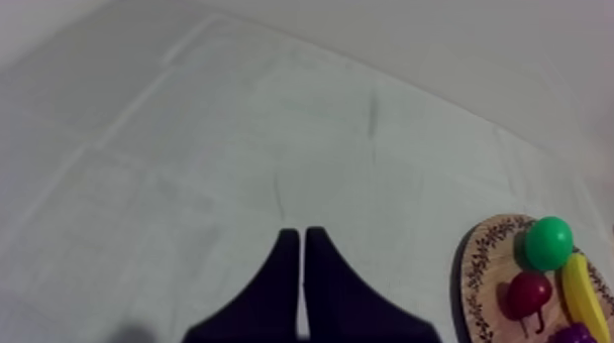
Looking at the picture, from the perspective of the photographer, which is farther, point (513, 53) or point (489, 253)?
point (513, 53)

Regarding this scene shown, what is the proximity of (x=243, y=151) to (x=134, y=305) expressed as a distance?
0.211 meters

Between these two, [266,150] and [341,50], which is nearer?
[266,150]

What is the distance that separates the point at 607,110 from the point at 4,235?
0.930 meters

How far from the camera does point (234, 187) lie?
1.255ft

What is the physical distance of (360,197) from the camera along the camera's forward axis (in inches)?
16.63

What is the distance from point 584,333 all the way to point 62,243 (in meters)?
0.497

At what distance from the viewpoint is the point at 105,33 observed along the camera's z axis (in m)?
0.520

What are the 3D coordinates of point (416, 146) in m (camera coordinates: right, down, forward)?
(0.152, -0.034, 0.527)

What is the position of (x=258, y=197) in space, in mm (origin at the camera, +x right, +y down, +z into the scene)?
(-48, 25, 382)

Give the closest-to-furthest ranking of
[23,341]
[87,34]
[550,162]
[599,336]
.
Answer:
[23,341], [599,336], [87,34], [550,162]

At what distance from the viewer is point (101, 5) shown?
0.573 m

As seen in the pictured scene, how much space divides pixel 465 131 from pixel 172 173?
0.461 m

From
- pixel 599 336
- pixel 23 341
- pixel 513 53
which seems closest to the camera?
pixel 23 341

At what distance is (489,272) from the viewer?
384 mm

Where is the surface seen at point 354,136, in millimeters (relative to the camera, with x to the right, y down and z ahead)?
(62, -45, 501)

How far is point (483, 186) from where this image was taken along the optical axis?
1.677 ft

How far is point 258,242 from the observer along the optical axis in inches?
13.50

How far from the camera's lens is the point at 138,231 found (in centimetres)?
31.6

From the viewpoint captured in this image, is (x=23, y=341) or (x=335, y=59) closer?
(x=23, y=341)

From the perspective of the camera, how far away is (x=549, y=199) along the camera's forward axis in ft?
1.821

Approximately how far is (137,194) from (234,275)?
12.3cm

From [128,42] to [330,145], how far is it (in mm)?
339
